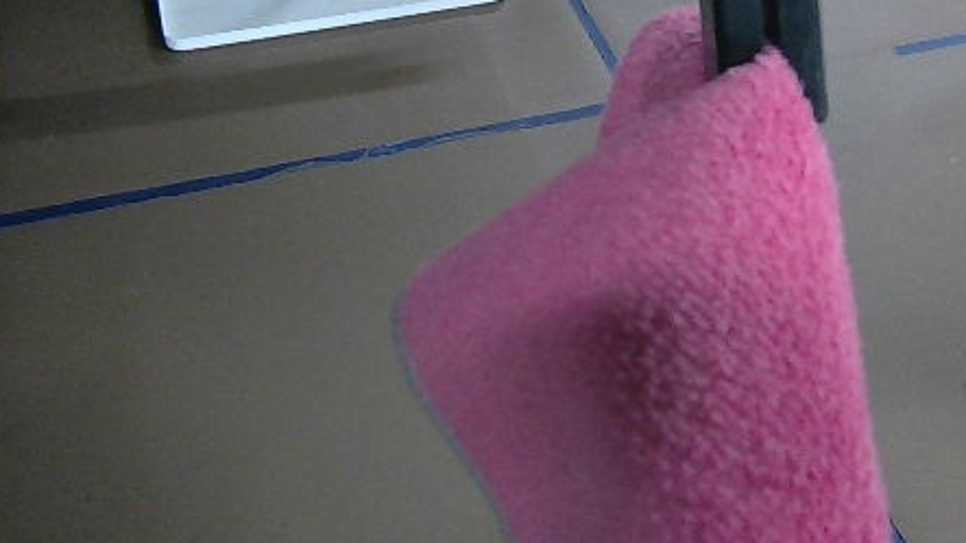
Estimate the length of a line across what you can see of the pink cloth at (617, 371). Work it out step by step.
Real span: about 7.6 cm
Opposite edges: (431, 403), (854, 332)
Span in the image = sqrt((854 - 431)^2 + (403 - 332)^2) = 429 px
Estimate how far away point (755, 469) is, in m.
0.146
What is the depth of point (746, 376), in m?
0.149
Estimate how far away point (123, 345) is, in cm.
50.7
